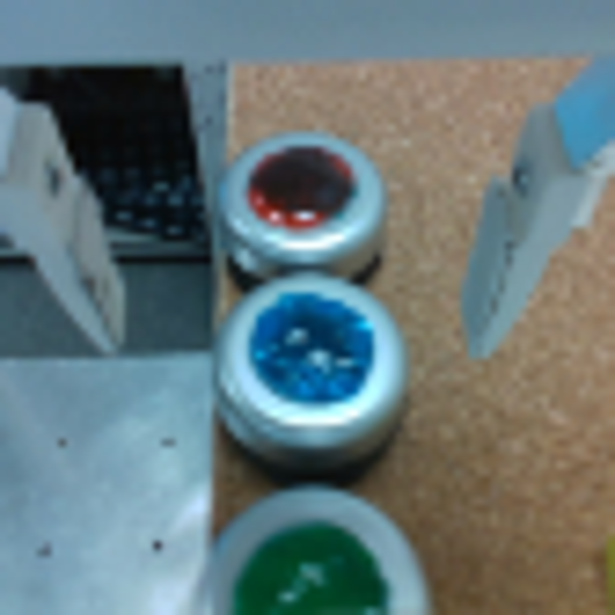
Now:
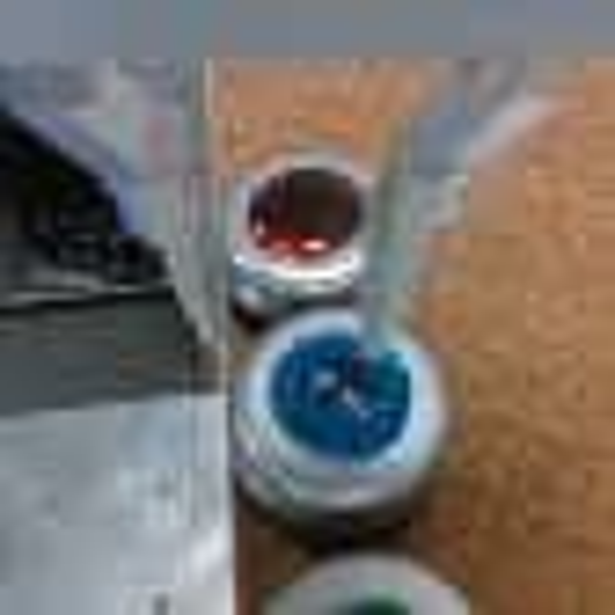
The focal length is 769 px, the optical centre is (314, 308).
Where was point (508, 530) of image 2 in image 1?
[453, 484]
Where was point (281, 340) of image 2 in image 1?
[265, 298]
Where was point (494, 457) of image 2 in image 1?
[449, 420]
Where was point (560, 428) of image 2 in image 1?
[511, 400]
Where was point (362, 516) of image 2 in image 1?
[320, 456]
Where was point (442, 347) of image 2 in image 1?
[416, 320]
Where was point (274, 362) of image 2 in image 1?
[255, 317]
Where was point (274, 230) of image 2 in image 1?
[270, 200]
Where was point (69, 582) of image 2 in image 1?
[73, 518]
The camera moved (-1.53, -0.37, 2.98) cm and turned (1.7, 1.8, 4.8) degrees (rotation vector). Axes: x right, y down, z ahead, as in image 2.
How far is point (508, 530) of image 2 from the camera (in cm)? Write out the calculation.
Same point in image 1: (453, 484)
Lens distortion: small
Without the rotation = (453, 484) rotated by (-1.7, -1.8, -4.8) degrees = (444, 496)
Shift in x = 444 - 508 = -64 px
Pixels from centre = 444 - 314 = 130 px
Depth = (focal length * move right - pixels from centre * move ahead) / shift = (769 * (-1.53) - 130 * 2.98) / (-64) = (-1176.57 - 387.4) / (-64) = -1563.97 / (-64) = 24.4 cm
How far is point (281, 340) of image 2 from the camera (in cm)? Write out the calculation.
Same point in image 1: (265, 298)
Lens distortion: small
Without the rotation = (265, 298) rotated by (-1.7, -1.8, -4.8) degrees = (241, 326)
Shift in x = 241 - 281 = -40 px
Pixels from centre = 241 - 314 = -73 px
Depth = (focal length * move right - pixels from centre * move ahead) / shift = (769 * (-1.53) - (-73) * 2.98) / (-40) = (-1176.57 - (-217.54)) / (-40) = -959.03 / (-40) = 24.0 cm
